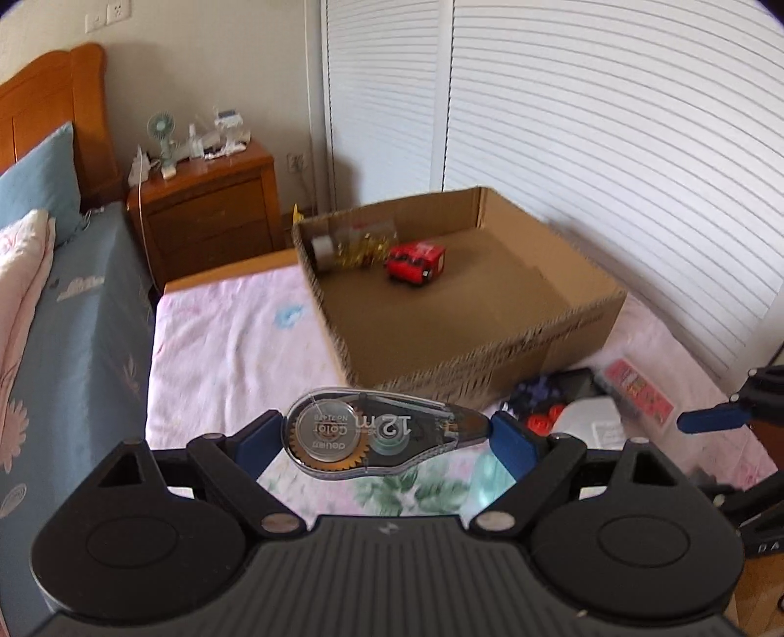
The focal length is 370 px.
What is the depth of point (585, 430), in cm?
20.6
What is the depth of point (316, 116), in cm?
132.6
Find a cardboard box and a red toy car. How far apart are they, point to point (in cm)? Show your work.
Cardboard box: at (518, 306), depth ≈ 36.0 cm
Red toy car: at (417, 264), depth ≈ 36.9 cm
Difference across the image ≈ 11.3 cm
Depth difference = 36.9 - 36.0 = 0.9 cm
Straight-line distance = √(difference across the image² + depth difference²) = √(11.3² + 0.9²) = 11.3 cm
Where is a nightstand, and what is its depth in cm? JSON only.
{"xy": [216, 215], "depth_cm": 100.9}
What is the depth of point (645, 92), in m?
0.35
